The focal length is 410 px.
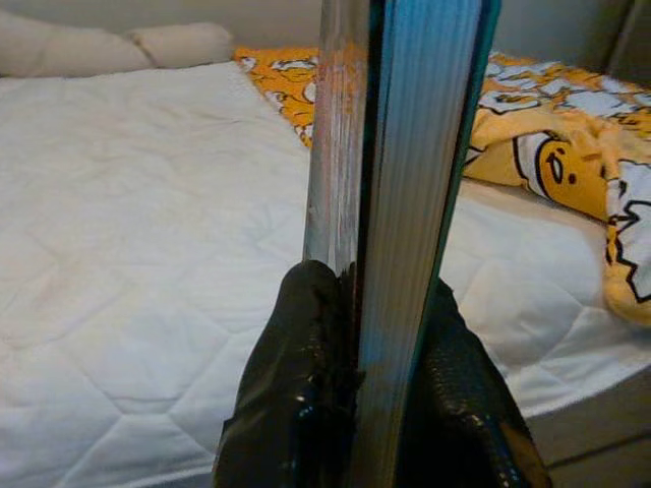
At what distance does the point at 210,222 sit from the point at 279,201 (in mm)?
98

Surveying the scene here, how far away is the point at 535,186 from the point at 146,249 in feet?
1.624

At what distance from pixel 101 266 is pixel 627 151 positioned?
0.672m

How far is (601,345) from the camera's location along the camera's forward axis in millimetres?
449

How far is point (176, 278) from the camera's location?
44.2 centimetres

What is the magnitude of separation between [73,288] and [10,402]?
12.2 centimetres

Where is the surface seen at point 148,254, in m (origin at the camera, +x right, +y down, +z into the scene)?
(-0.206, 0.017, 0.473)

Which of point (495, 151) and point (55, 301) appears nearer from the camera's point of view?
point (55, 301)

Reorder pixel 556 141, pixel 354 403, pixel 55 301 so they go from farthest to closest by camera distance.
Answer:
pixel 556 141, pixel 55 301, pixel 354 403

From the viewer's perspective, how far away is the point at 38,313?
39.7cm

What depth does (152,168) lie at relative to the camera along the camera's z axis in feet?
2.163

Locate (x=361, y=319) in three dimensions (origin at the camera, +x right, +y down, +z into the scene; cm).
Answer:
(0.5, 1.2, 6.1)

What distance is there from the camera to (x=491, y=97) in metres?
0.929

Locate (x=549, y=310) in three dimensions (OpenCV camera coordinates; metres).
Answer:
(0.241, 0.076, 0.441)

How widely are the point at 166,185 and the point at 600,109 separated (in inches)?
34.23

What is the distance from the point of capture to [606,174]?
0.512m

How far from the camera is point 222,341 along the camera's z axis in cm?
38.5

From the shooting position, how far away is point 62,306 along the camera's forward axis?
0.406 meters

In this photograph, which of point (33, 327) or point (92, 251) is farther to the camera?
point (92, 251)

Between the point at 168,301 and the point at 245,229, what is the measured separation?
0.139m

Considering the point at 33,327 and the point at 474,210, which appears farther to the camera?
the point at 474,210

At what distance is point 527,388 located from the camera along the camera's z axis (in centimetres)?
43.1

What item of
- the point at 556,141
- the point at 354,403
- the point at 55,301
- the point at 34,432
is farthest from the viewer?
the point at 556,141
